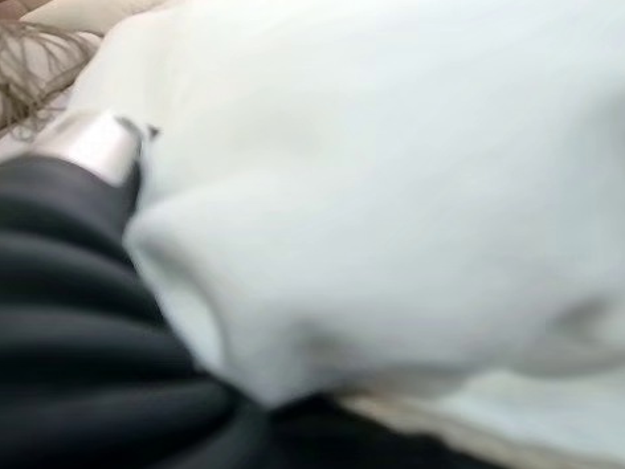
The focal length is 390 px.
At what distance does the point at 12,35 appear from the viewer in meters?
0.811

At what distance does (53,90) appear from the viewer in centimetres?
80.9

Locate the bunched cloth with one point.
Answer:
(397, 206)

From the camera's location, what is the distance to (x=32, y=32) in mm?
845

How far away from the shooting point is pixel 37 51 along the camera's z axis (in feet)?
2.654
